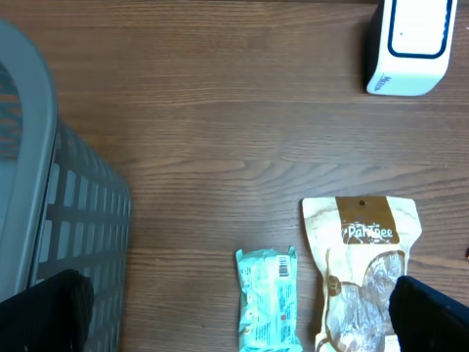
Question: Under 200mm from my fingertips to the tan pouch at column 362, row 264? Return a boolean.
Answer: False

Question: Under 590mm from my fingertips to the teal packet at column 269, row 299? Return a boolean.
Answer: True

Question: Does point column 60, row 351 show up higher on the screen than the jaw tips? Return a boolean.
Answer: False

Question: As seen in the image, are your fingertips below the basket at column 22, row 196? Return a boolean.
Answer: True

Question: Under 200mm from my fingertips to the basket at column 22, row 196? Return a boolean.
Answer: True

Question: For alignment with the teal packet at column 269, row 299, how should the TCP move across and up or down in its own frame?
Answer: Right 37mm, down 232mm

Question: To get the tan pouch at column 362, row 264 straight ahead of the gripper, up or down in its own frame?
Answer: Down

